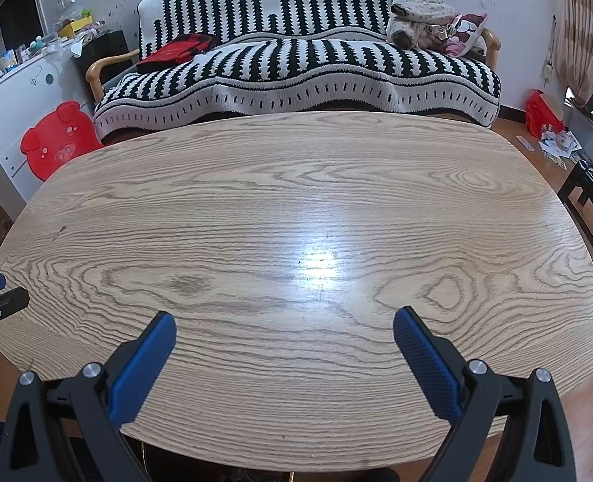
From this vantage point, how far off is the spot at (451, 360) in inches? 2.7
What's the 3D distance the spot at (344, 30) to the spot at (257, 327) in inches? 51.3
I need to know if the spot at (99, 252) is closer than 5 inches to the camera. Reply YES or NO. NO
